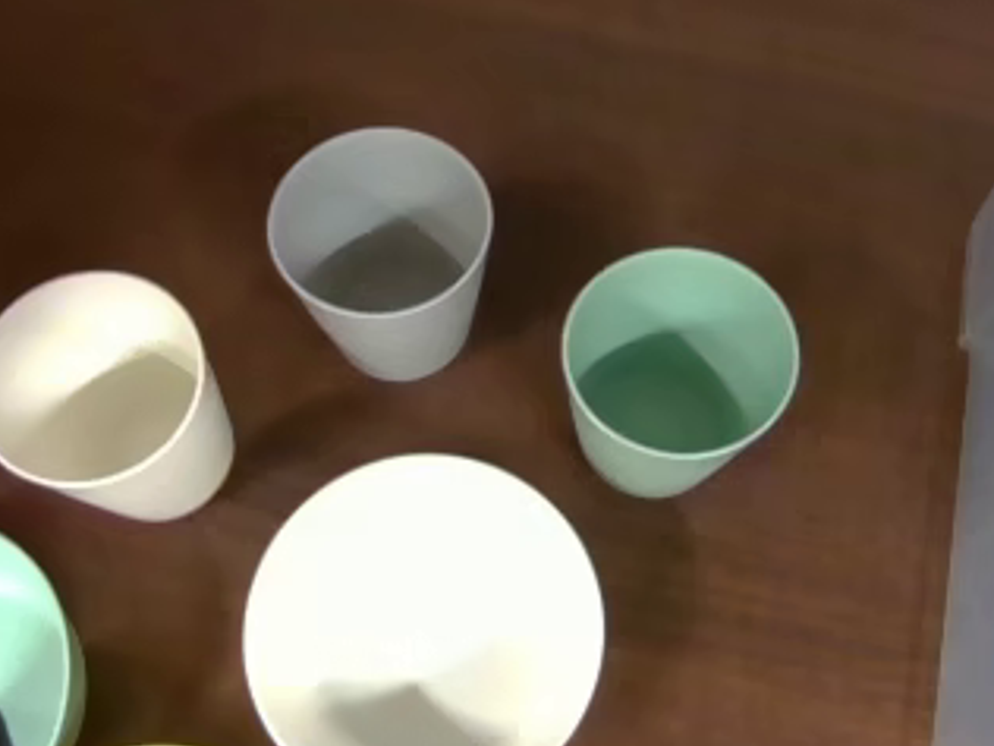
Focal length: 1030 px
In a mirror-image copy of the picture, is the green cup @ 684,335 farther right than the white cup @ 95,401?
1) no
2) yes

1) no

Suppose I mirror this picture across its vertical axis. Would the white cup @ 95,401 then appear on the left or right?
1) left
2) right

2) right

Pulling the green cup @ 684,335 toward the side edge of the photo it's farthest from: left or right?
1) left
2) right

1) left

